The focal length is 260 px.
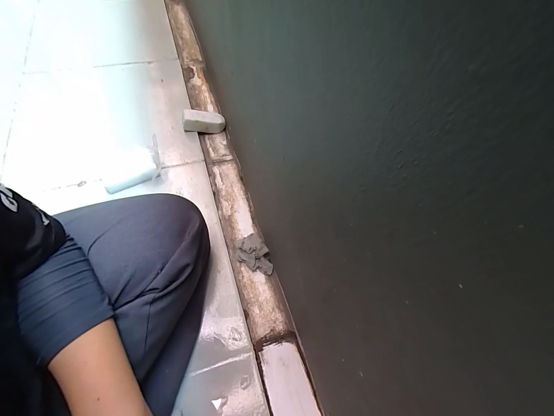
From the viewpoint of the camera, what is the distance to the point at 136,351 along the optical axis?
30.8 centimetres

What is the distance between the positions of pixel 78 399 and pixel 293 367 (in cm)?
28.9

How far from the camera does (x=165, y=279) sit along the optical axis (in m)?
0.320

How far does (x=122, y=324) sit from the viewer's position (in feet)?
0.999

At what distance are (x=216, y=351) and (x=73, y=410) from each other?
20.5cm

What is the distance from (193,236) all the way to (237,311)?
0.527ft

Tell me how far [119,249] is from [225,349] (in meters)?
0.224

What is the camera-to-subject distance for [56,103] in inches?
26.17

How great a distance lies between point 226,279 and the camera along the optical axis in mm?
451

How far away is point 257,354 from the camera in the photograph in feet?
1.360

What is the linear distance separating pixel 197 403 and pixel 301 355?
0.166m

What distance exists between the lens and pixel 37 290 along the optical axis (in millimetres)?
248

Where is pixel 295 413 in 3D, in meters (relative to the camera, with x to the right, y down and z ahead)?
(0.028, 0.307, 0.381)

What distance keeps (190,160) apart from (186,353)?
1.240ft

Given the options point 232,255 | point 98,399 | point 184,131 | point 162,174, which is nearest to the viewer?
point 98,399

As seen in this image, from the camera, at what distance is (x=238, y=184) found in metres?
0.572

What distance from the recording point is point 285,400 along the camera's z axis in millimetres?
389

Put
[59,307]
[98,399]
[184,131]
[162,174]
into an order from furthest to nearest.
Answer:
[184,131], [162,174], [59,307], [98,399]

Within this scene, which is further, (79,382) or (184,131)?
(184,131)

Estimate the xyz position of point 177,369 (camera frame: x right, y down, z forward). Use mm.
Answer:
(-146, 237, 375)

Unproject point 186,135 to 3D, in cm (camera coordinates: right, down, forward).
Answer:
(-21.5, -17.1, 60.5)

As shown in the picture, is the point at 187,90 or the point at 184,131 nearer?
the point at 184,131

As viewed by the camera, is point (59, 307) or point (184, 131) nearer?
point (59, 307)
